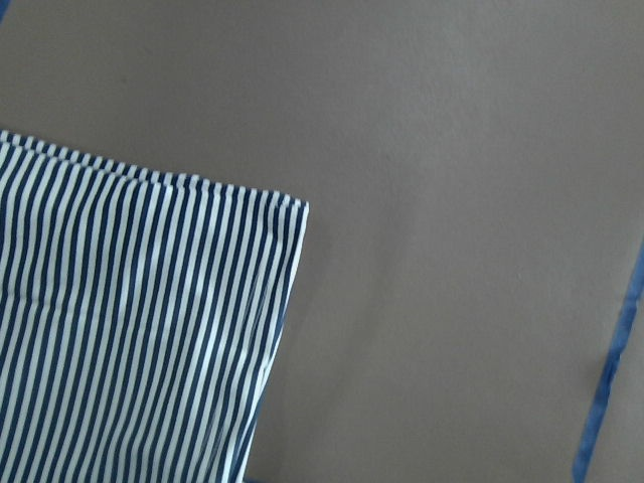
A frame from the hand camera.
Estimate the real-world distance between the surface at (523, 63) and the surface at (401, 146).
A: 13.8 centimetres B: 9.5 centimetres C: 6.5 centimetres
B
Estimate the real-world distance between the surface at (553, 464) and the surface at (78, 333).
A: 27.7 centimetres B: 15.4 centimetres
A
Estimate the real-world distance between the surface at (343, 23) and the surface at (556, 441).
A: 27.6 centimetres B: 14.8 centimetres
A
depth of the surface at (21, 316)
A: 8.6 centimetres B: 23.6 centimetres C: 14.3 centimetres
B
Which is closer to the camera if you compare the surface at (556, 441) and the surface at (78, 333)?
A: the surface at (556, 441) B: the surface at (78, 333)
B
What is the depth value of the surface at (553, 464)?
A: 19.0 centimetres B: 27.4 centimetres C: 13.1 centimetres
B
